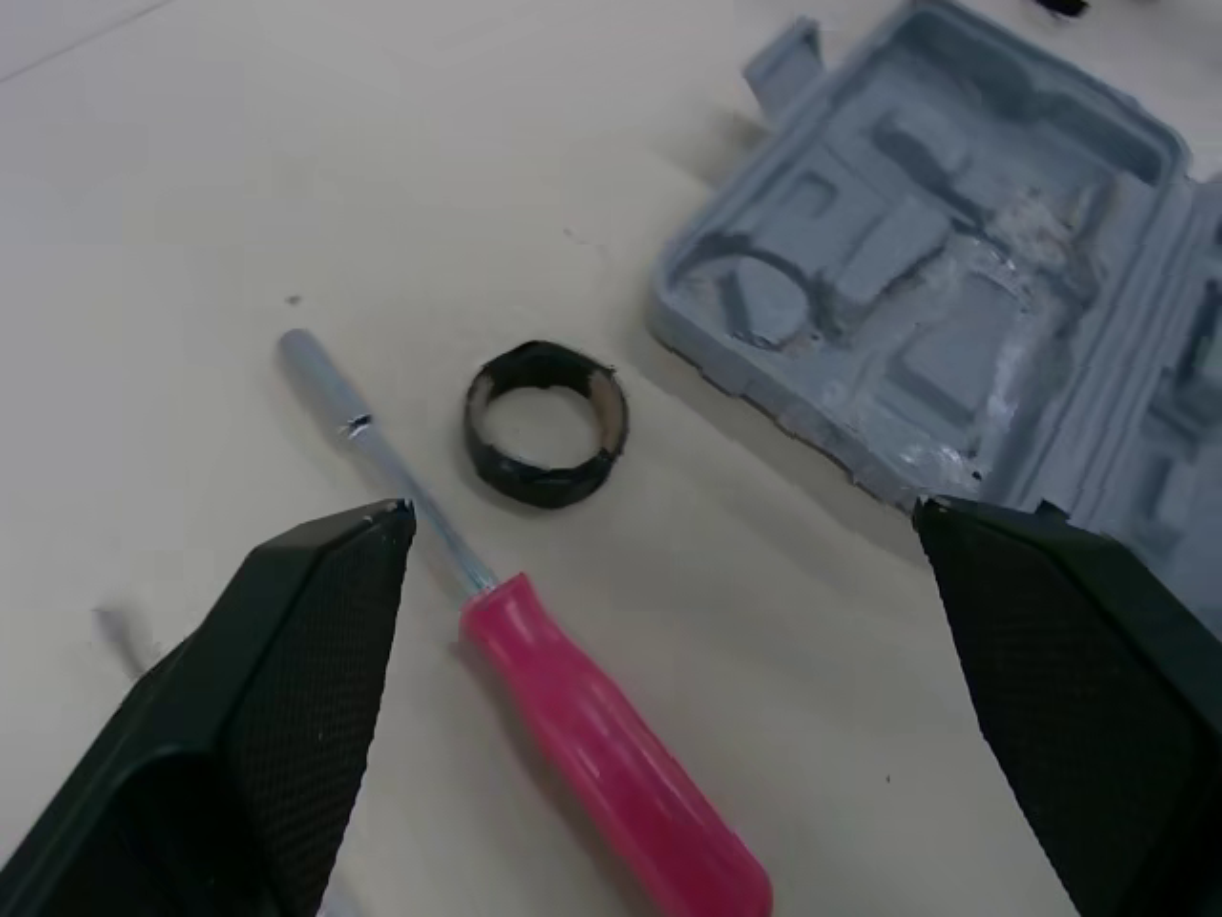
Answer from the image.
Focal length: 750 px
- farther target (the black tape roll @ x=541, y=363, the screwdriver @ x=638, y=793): the black tape roll
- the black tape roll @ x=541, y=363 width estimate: 4.0 cm
